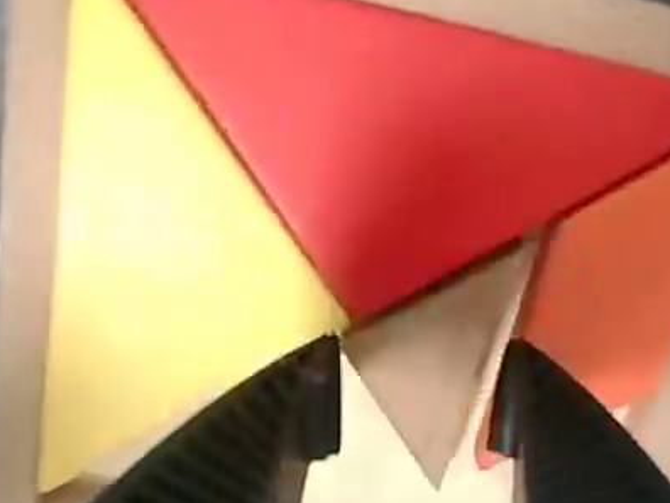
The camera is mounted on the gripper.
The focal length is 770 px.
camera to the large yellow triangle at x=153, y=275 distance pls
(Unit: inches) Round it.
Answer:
From the lens, the large yellow triangle at x=153, y=275 is about 5 in away.
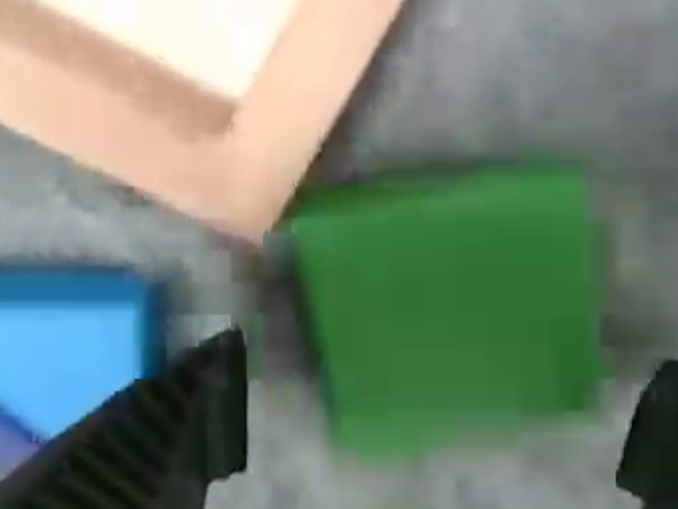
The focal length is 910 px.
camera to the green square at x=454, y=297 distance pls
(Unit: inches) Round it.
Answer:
From the lens, the green square at x=454, y=297 is about 4 in away.
